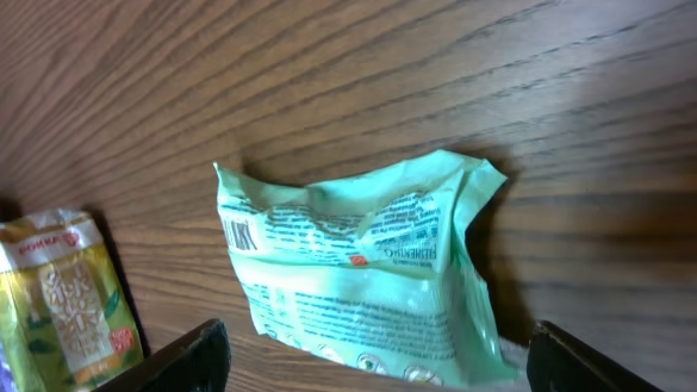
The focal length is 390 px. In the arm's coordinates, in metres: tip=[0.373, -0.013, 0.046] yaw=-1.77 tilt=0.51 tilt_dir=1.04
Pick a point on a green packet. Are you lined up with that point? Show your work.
Green packet: pixel (362, 282)
Spot straight below the gripper: (414, 297)
Offset right in the picture ≈ -0.019 m
Offset up in the picture ≈ 0.000 m
Picture right, in the arm's axes = (cos(yaw), sin(yaw)) = (cos(-1.77), sin(-1.77)) = (-0.198, -0.980)
Picture up, in the arm's axes = (-sin(yaw), cos(yaw)) = (0.980, -0.198)
Move = offset right · picture right + offset up · picture up = -0.019 · (-0.198, -0.980) + 0.000 · (0.980, -0.198) = (0.004, 0.019) m
Target = tip + move = (0.373, -0.013) + (0.004, 0.019) = (0.377, 0.006) m
Distance to move = √(0.004² + 0.019²) = 0.019 m
Lined up (within 0.02 m)? 0.019 < 0.02, so yes
